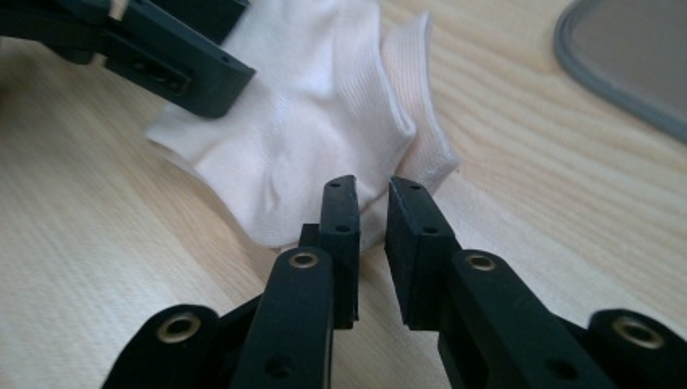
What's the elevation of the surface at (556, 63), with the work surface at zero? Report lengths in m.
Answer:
0.00 m.
